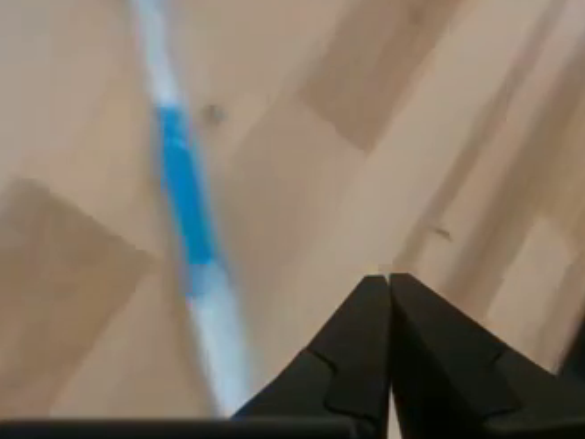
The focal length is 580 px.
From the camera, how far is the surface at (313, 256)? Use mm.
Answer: Around 211 mm
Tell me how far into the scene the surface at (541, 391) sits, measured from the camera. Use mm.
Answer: Around 62 mm
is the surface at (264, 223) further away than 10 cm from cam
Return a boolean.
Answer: True
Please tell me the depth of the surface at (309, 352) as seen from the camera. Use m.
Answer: Around 0.074 m
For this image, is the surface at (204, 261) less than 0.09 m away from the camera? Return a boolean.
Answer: False
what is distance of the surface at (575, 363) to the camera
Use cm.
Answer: Around 27.0 cm
